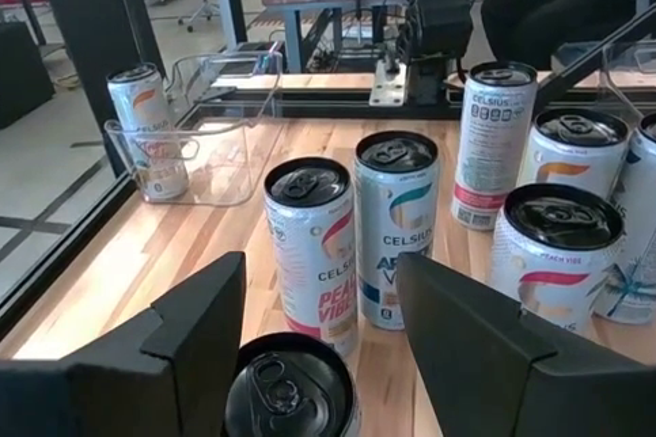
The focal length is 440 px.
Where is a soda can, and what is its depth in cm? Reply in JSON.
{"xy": [500, 90], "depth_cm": 35.9}
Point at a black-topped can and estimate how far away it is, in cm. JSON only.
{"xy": [579, 137], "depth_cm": 28.4}
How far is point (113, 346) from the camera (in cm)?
6.1
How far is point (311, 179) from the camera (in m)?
0.279
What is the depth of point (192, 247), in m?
0.477
